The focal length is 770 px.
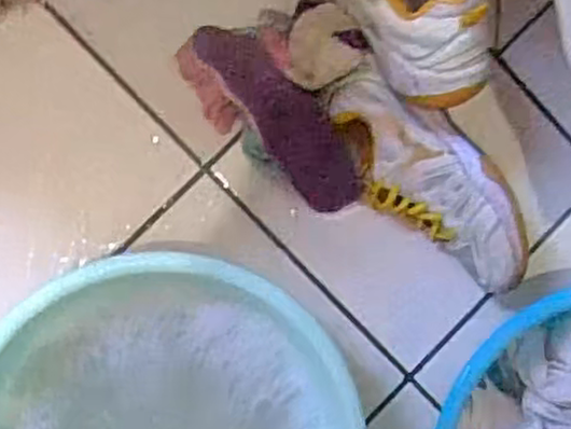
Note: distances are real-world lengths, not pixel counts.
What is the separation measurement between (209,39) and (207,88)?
4.6 centimetres

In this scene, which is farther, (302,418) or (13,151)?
(13,151)

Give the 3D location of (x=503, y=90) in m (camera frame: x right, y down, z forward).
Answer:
(0.240, -0.136, 0.855)

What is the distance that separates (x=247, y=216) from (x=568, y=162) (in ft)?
1.15

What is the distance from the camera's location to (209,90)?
753 mm

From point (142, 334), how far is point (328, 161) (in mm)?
253

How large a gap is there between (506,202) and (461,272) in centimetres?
13.5

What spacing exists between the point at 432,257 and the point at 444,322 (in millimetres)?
73

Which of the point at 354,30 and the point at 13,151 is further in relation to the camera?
the point at 13,151

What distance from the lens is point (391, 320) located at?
821 mm

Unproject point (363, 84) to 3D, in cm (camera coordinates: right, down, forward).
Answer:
(7.5, -12.3, 74.4)

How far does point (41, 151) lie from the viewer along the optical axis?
2.677ft

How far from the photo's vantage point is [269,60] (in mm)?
749

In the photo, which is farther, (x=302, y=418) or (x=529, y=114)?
(x=529, y=114)

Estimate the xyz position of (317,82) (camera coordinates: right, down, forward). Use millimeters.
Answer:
(29, -119, 710)

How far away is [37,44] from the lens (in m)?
0.79

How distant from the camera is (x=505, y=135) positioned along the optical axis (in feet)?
2.83

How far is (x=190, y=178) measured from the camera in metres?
0.80

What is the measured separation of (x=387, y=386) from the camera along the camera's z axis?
0.81 meters

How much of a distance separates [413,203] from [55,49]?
0.39 m

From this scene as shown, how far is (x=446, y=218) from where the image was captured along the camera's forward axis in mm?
761
